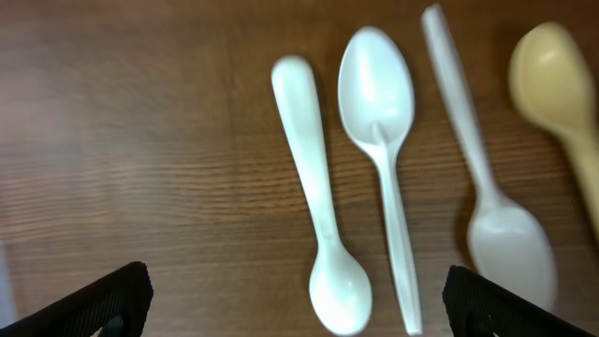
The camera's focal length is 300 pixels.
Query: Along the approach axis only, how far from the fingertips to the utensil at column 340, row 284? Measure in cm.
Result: Roughly 5.5 centimetres ahead of the tips.
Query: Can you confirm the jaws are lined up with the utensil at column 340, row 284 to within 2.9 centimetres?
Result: No.
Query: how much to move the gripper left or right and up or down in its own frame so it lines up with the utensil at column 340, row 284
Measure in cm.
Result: Go 2.4 centimetres to the right and 5.8 centimetres down.
